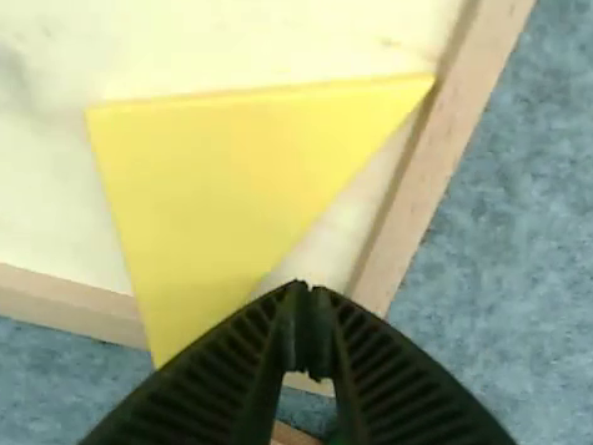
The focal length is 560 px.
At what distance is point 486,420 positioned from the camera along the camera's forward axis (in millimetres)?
86

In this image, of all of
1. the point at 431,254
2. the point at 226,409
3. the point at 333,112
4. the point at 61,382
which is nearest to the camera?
the point at 226,409

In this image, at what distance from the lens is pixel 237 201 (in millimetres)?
122

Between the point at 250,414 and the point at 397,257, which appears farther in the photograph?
the point at 397,257

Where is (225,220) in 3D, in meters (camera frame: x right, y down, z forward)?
(-0.015, -0.001, 0.124)

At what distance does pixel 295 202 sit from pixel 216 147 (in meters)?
0.02

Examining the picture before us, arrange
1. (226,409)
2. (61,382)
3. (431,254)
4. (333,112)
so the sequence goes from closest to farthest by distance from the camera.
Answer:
(226,409), (333,112), (431,254), (61,382)

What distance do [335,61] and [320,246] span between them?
45 mm

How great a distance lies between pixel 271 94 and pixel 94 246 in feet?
0.20

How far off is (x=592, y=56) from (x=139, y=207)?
9.8 centimetres

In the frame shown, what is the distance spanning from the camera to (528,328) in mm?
145

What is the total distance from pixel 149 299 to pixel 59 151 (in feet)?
0.13

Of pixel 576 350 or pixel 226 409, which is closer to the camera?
pixel 226 409

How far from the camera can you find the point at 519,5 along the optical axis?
3.75 inches

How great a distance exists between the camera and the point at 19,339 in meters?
0.16

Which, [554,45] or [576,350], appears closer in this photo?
[554,45]

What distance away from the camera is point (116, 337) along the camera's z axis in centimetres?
14.7

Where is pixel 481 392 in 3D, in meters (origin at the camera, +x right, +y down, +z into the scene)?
(0.052, 0.048, 0.159)

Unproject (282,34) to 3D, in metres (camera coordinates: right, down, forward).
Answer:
(-0.003, -0.037, 0.109)

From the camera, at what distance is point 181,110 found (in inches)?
4.50

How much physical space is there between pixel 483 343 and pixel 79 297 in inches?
4.09

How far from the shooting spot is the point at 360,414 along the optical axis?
0.289ft

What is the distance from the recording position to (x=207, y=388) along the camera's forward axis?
9.4 cm
